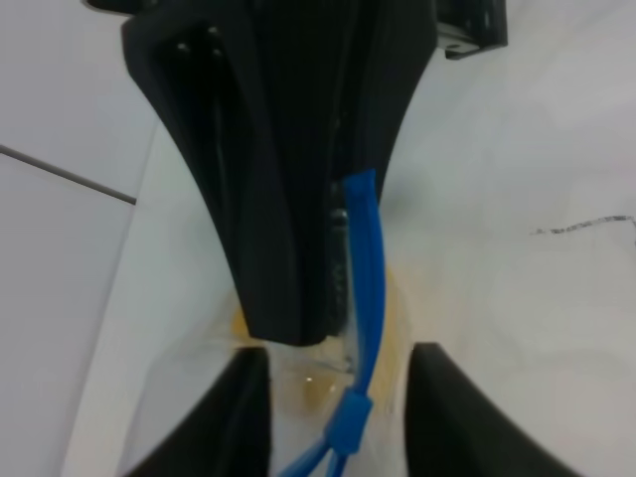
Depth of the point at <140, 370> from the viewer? 512 mm
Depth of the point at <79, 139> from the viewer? 638 mm
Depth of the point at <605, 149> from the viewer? 327 mm
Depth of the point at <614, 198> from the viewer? 313 mm
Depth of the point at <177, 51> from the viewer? 139 mm
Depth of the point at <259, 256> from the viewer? 146 mm
